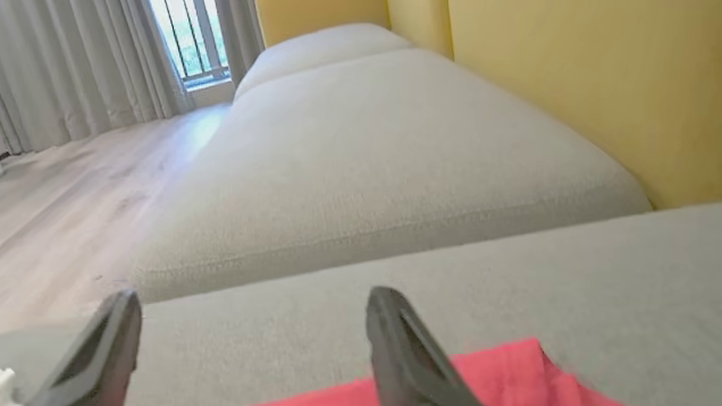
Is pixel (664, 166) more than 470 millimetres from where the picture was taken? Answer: yes
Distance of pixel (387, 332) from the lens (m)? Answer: approx. 0.095 metres
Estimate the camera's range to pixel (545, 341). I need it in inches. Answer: approx. 11.5 inches
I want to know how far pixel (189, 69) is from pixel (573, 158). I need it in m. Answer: approx. 3.469 metres
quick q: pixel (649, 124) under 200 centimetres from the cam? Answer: yes
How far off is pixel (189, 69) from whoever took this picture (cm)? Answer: approx. 370.9 centimetres
